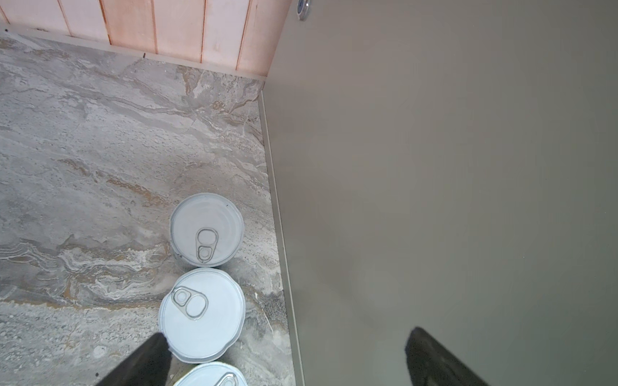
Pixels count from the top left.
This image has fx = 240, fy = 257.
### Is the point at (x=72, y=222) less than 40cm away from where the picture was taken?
yep

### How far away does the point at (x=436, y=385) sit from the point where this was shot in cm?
approximately 7.7cm

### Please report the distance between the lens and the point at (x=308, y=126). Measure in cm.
approximately 26.3cm

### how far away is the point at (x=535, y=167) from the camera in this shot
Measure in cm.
approximately 9.9cm

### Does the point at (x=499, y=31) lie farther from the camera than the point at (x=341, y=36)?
nope

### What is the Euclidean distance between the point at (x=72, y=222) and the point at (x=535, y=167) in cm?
approximately 36.8cm

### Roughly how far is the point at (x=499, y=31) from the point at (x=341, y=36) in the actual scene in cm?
approximately 13.1cm

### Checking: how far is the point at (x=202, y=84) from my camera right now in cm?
approximately 39.1cm

